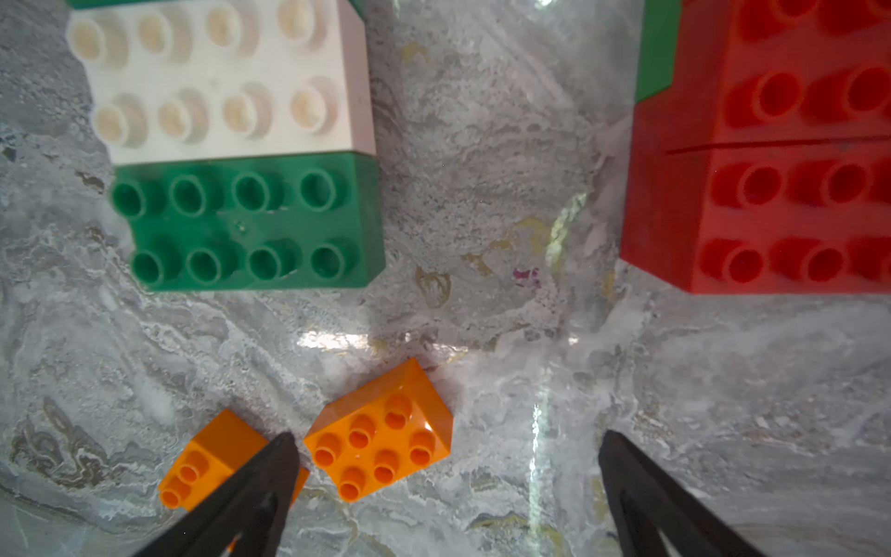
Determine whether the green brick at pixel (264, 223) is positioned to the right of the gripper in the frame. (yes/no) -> No
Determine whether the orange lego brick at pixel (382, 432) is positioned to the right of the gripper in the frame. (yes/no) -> No
